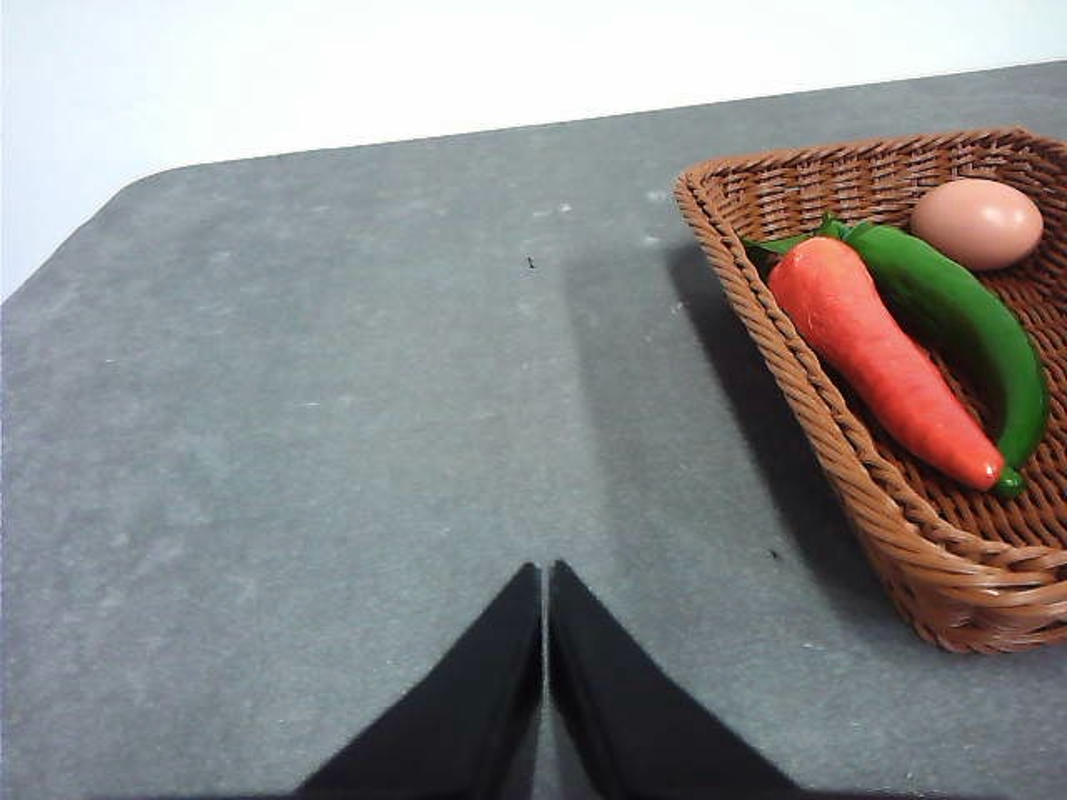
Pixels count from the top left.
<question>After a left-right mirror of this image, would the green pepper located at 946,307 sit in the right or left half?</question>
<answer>Left</answer>
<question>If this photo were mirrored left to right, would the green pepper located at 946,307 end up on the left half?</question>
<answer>Yes</answer>
